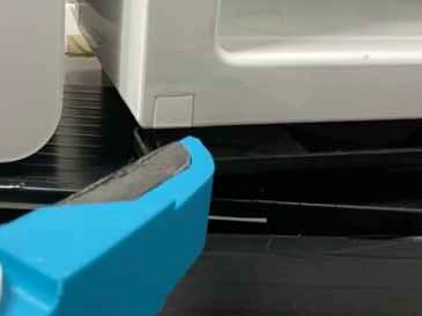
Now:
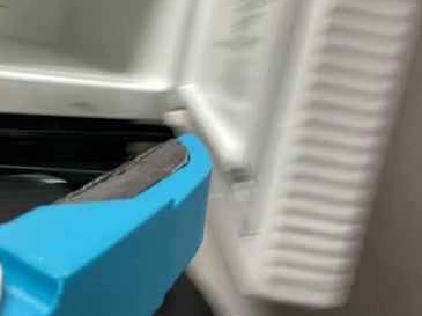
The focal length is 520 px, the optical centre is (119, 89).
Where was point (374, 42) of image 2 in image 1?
out of view
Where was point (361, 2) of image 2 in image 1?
out of view
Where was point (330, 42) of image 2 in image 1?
out of view
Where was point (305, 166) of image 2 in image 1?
out of view
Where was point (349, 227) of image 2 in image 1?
out of view
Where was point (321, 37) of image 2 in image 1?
out of view
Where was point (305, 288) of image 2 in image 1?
out of view
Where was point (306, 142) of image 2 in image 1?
out of view
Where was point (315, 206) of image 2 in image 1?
out of view
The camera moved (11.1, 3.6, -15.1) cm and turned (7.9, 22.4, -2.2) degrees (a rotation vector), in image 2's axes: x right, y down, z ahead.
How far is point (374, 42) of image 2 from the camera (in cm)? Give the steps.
Match in image 1: out of view, so can't triangulate
Estimated depth ~ 19.9 cm
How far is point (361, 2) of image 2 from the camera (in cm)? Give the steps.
Match in image 1: out of view, so can't triangulate
Estimated depth ~ 19.7 cm
